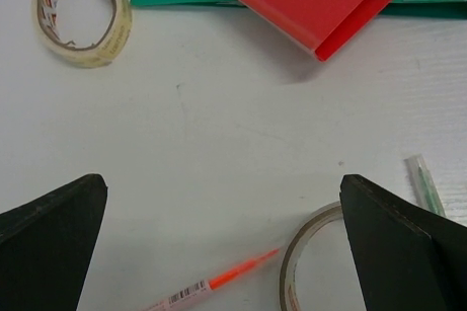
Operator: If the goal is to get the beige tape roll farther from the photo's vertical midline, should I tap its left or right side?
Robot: right
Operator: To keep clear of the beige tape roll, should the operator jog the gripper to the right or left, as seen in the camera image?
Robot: right
